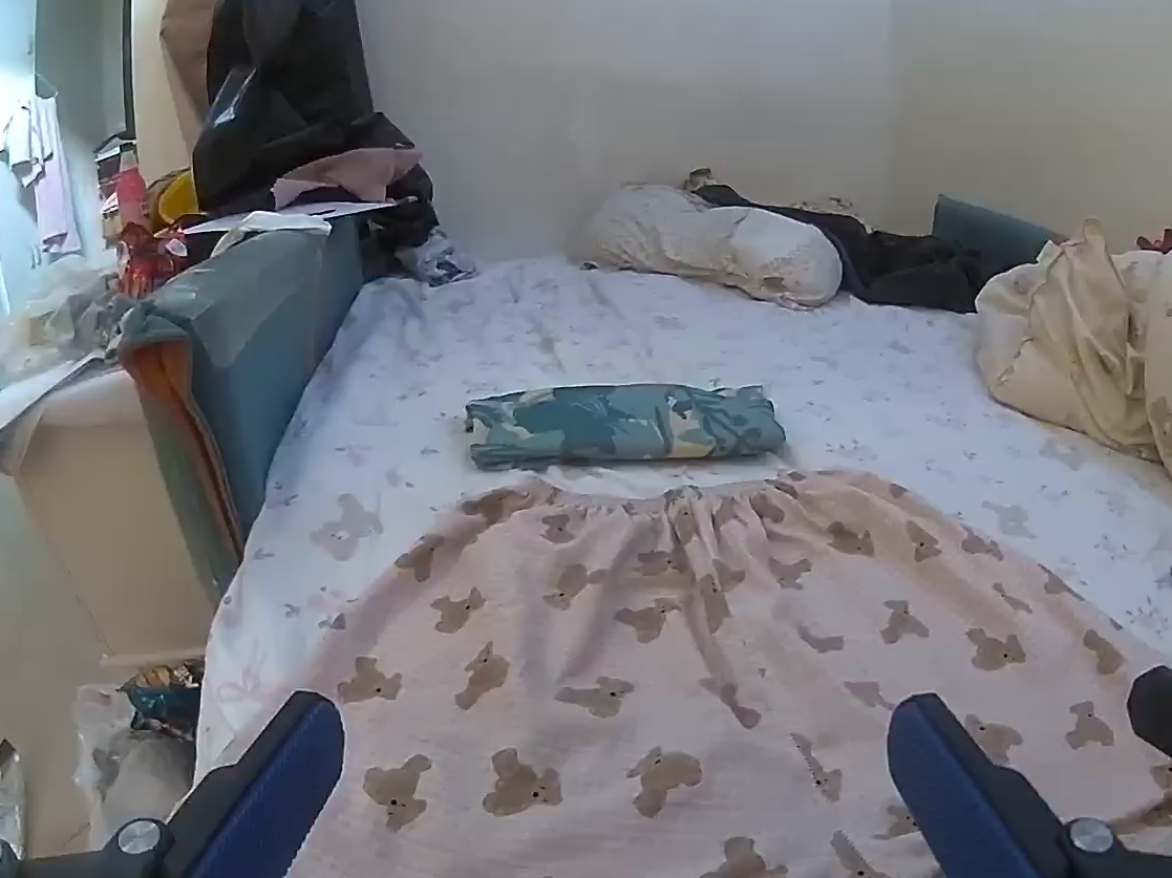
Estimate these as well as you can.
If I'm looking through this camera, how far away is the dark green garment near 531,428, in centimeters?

About 61 cm

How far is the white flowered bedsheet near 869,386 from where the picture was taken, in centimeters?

About 81 cm

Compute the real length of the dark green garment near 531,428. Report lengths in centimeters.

About 31 cm

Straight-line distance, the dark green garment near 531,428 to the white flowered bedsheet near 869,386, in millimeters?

About 477 mm

